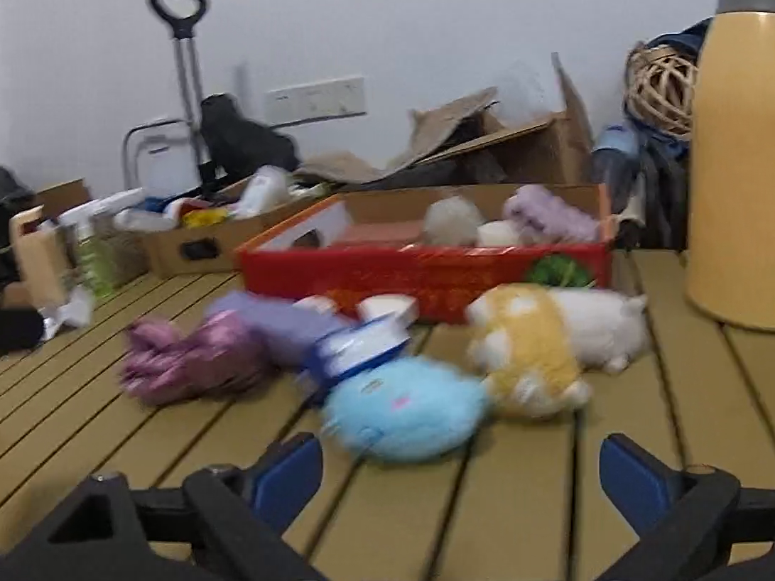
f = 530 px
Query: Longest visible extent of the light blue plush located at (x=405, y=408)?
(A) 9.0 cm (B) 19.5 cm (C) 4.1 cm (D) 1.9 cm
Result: A
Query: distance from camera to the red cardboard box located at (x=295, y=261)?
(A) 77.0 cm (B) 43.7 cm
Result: B
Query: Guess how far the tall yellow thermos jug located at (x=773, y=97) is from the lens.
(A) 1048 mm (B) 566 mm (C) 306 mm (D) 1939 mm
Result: C
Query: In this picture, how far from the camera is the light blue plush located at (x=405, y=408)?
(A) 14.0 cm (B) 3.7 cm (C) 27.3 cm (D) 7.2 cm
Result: C
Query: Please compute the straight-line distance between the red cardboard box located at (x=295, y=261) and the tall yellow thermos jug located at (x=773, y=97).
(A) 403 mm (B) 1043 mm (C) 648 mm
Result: A
